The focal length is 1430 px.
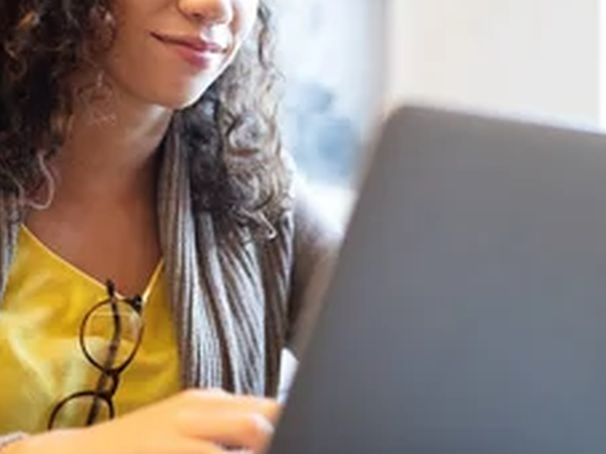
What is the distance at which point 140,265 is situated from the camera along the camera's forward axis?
1.33 m

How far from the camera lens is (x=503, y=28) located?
2317 millimetres

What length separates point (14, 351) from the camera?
48.0 inches

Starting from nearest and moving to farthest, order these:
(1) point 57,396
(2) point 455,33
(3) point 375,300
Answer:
(3) point 375,300 < (1) point 57,396 < (2) point 455,33

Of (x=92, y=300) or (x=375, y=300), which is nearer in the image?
(x=375, y=300)

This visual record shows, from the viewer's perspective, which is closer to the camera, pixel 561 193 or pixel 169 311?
pixel 561 193

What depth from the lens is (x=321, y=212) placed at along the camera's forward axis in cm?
148

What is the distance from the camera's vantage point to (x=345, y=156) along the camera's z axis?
229 cm

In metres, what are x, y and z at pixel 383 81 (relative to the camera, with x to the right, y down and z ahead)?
(0.13, -0.24, 2.38)

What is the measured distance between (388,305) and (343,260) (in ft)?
0.12

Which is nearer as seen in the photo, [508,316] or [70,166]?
[508,316]

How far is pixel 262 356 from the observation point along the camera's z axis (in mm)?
1366

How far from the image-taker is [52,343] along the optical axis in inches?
49.3

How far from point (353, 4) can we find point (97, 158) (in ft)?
3.49

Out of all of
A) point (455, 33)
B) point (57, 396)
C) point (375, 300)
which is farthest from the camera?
point (455, 33)

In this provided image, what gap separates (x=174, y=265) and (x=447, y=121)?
71cm

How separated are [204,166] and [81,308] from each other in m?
0.19

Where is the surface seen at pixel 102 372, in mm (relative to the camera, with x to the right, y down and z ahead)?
(-174, 126, 1262)

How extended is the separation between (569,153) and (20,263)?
713 mm

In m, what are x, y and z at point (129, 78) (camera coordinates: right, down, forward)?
(-0.15, -0.13, 1.27)

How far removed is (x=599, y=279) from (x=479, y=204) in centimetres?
11

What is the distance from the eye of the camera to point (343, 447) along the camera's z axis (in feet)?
2.14

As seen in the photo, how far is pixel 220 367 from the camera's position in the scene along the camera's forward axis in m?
1.30
